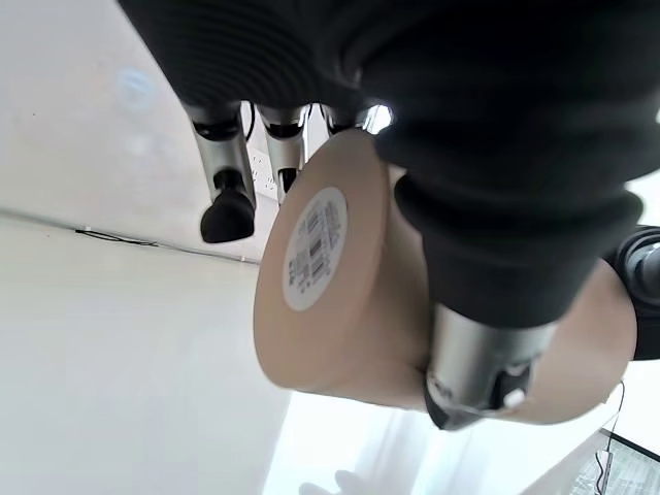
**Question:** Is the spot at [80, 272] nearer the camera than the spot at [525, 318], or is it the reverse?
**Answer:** The spot at [525, 318].

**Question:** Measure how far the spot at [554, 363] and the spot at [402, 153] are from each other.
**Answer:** Around 4.6 inches.

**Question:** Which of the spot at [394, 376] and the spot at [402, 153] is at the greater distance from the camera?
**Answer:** The spot at [394, 376].

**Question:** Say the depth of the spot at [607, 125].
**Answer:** Around 1.9 inches.

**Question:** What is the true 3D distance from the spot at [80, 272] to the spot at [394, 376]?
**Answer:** Around 19.4 inches.

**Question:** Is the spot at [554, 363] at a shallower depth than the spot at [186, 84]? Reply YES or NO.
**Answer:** NO.

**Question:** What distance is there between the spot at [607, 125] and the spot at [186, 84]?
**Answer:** Around 4.0 inches.

